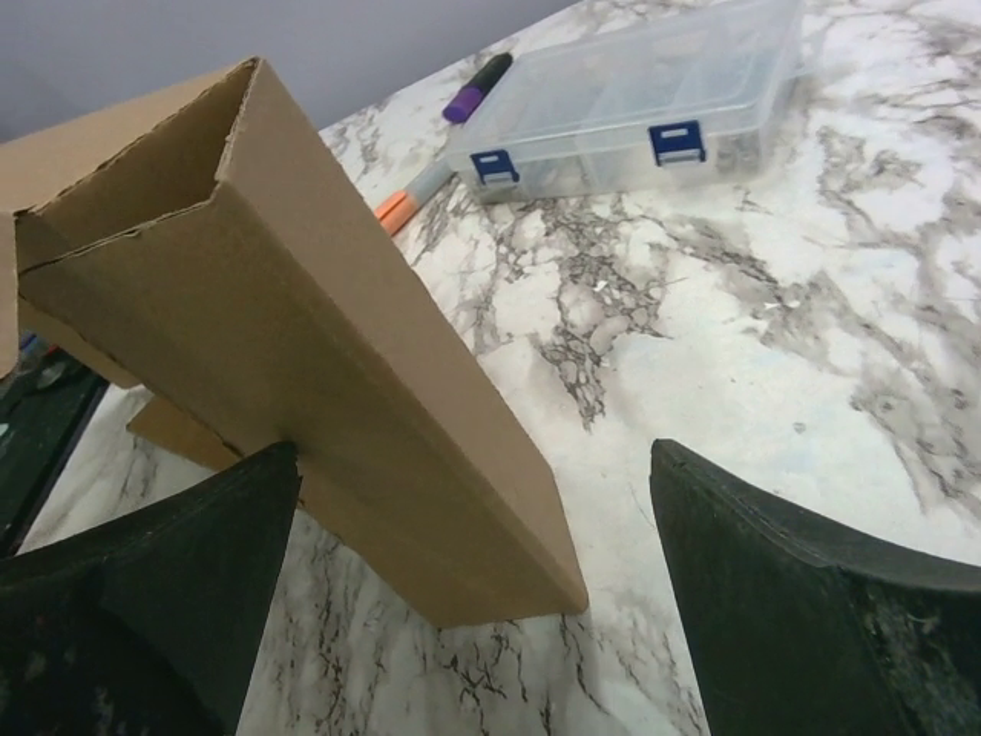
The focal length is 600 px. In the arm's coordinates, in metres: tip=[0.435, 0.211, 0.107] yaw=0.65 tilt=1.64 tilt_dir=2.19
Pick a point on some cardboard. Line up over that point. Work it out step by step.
Cardboard: pixel (200, 238)
Where the gripper would land: (473, 453)
Error right in the picture ~ -0.016 m
Error up in the picture ~ -0.005 m (as if seen from straight overhead; perspective puts the point's pixel above the landing spot)
Picture right, in the arm's axes = (cos(yaw), sin(yaw)) = (cos(0.65), sin(0.65)) = (0.796, 0.605)
Picture up, in the arm's axes = (-sin(yaw), cos(yaw)) = (-0.605, 0.796)
Move = error right * picture right + error up * picture up = -0.016 * (0.796, 0.605) + (-0.005) * (-0.605, 0.796) = (-0.010, -0.014) m
Target = tip + move = (0.435, 0.211) + (-0.010, -0.014) = (0.425, 0.197) m
Length of the move = sqrt((-0.010)**2 + (-0.014)**2) = 0.017 m
Lined up already (within 0.02 m)? 0.017 < 0.02, so yes
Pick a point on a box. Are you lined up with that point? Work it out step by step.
Box: pixel (672, 100)
Where the gripper would land: (473, 453)
Error right in the picture ~ 0.094 m
Error up in the picture ~ 0.240 m
Picture right, in the arm's axes = (cos(yaw), sin(yaw)) = (cos(0.65), sin(0.65)) = (0.796, 0.605)
Picture up, in the arm's axes = (-sin(yaw), cos(yaw)) = (-0.605, 0.796)
Move = error right * picture right + error up * picture up = 0.094 * (0.796, 0.605) + 0.240 * (-0.605, 0.796) = (-0.070, 0.248) m
Target = tip + move = (0.435, 0.211) + (-0.070, 0.248) = (0.365, 0.459) m
Length of the move = sqrt((-0.070)**2 + 0.248**2) = 0.258 m
Lined up (within 0.02 m)? 0.258 >= 0.02, so no
